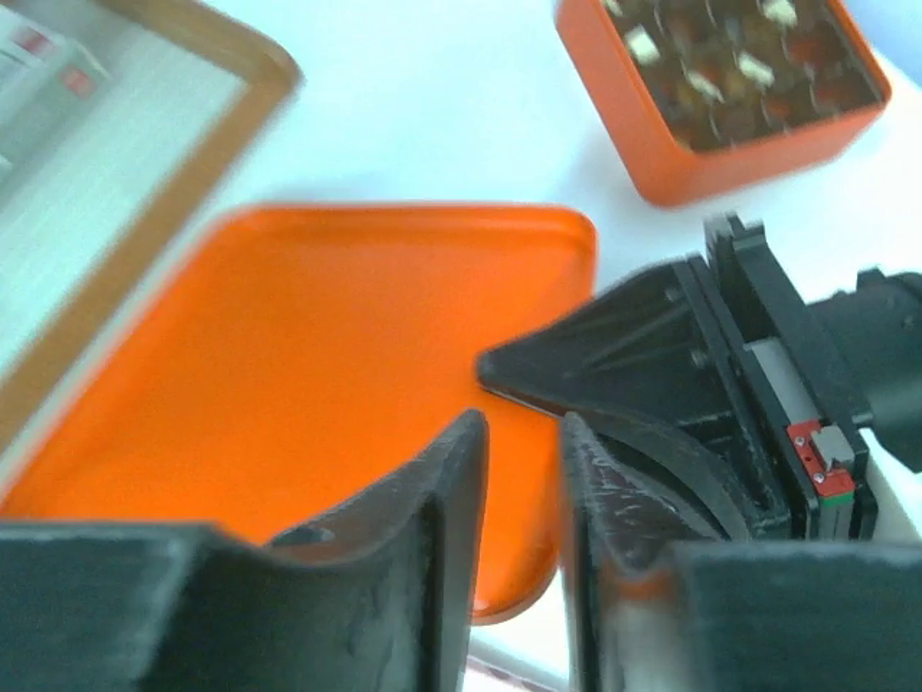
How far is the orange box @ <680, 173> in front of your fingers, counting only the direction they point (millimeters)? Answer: ~254mm
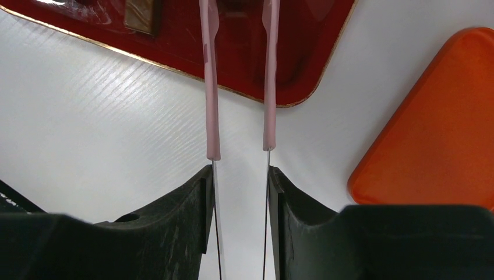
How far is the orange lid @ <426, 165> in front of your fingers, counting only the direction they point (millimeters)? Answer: ~66mm
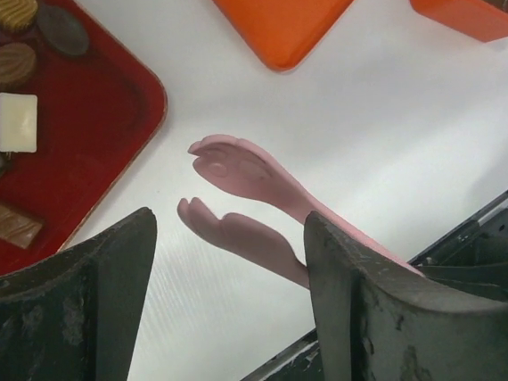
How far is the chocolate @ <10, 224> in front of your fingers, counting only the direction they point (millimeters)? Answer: ~42mm
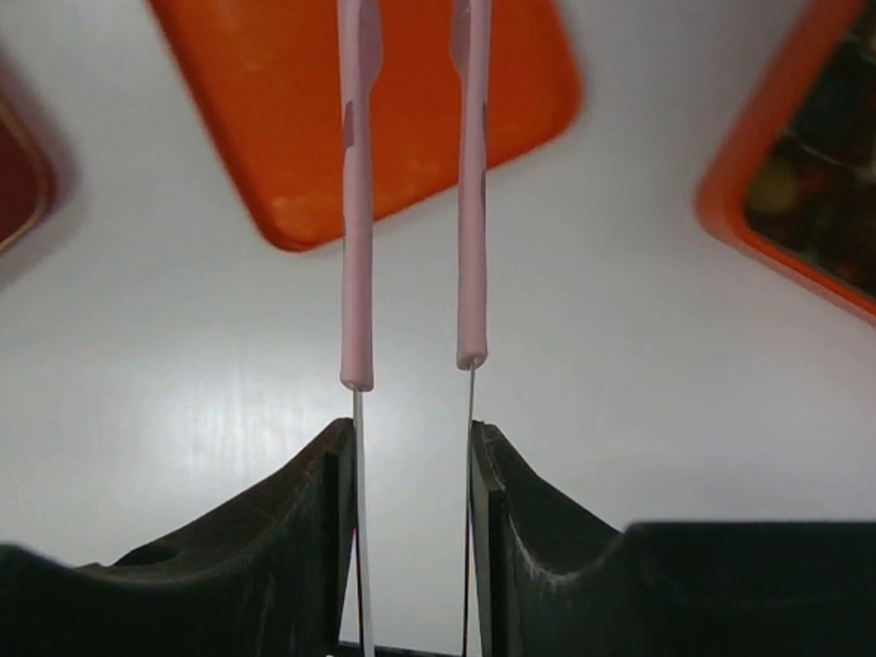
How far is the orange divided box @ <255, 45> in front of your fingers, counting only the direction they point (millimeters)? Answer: ~259mm
